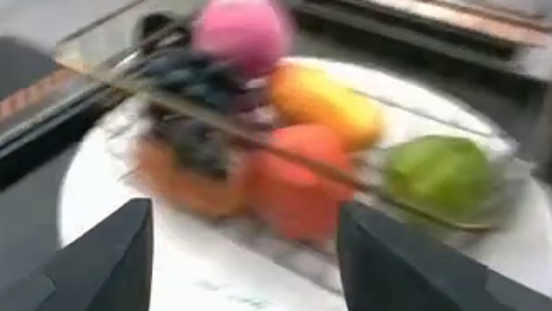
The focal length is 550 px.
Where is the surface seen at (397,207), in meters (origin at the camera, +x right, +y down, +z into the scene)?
(0.077, 0.033, 0.375)

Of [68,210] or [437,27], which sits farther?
[437,27]

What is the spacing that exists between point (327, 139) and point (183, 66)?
11.0cm

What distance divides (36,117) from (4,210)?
0.089m

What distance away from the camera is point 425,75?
578 mm

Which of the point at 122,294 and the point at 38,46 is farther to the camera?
the point at 38,46

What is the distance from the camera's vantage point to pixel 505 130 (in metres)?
0.511

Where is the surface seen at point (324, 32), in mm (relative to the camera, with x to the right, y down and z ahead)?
(53, -141, 636)

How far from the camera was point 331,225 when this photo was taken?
0.366 metres

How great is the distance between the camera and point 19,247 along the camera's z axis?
1.199ft

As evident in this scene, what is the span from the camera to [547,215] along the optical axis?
1.420ft

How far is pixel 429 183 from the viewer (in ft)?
1.208

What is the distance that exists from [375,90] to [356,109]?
0.125 m

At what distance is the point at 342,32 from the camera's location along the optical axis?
63.6 centimetres

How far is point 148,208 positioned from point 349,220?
3.6 cm

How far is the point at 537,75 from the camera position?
0.555 meters

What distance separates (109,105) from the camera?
489 millimetres

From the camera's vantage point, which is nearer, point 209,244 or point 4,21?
point 209,244

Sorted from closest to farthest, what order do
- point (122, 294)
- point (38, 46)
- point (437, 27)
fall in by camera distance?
point (122, 294)
point (437, 27)
point (38, 46)

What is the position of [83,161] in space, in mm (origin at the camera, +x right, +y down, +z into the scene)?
(-158, 5, 434)

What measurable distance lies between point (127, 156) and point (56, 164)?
2.32 inches

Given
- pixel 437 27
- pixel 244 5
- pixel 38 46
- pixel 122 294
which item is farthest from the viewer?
pixel 38 46

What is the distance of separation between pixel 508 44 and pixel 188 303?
44.9 cm
